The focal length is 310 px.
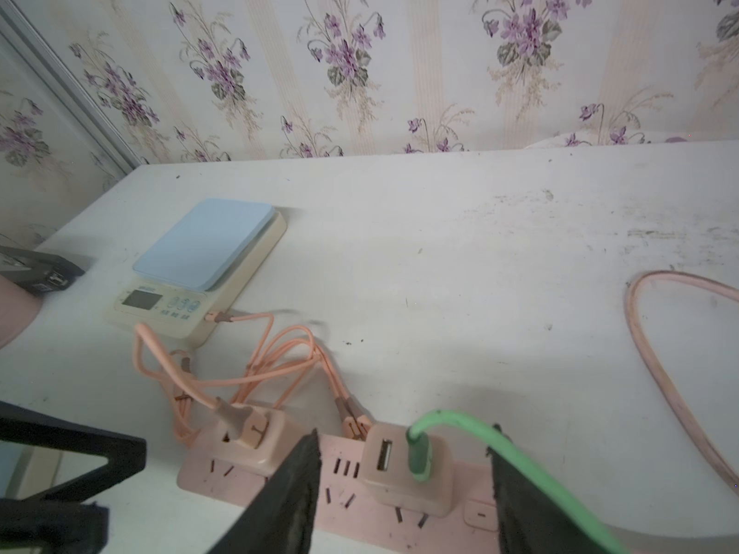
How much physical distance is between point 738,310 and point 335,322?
319 mm

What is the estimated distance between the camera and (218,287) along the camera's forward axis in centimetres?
33.9

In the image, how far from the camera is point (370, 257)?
339 millimetres

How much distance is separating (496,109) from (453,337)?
0.322 metres

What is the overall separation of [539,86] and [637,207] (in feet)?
0.636

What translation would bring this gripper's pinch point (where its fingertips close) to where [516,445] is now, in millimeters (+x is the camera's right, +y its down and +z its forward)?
(86, 52, 99)

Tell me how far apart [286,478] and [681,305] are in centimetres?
29.7

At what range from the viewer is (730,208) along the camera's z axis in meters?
0.258

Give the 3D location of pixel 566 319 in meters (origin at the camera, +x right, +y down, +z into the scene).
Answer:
(0.160, 0.032, 0.236)

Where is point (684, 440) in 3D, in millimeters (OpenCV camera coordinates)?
(190, 92, 169)

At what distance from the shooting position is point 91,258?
48.5 centimetres

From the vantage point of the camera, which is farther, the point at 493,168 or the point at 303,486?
the point at 493,168

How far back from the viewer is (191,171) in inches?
23.37

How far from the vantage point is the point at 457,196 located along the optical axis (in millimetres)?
368

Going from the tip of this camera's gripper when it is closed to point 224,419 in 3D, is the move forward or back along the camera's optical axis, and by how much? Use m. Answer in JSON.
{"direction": "forward", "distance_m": 0.053}

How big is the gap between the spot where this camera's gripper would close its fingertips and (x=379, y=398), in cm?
14.8

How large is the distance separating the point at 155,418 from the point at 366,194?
0.308m

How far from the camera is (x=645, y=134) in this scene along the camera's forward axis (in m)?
0.371

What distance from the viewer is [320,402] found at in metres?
0.250

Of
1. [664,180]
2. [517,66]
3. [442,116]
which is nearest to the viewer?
[664,180]

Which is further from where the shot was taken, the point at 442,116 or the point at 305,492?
the point at 442,116

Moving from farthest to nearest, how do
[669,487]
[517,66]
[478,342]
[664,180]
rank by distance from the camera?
1. [517,66]
2. [664,180]
3. [478,342]
4. [669,487]

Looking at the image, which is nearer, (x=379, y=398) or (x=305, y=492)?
(x=305, y=492)

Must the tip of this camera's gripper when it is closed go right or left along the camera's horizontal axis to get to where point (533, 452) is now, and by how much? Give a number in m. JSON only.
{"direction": "right", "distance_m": 0.094}

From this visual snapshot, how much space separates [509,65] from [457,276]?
0.906 ft

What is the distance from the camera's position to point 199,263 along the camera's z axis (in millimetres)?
351

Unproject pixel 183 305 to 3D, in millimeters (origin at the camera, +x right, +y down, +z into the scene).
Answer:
(-186, 27, 336)
